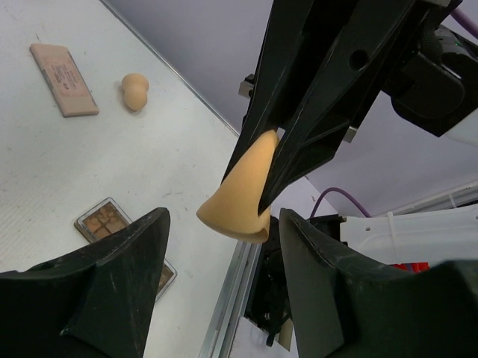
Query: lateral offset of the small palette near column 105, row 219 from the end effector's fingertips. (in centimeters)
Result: 14.5 cm to the left
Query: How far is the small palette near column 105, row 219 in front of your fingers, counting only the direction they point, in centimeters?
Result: around 10.0 cm
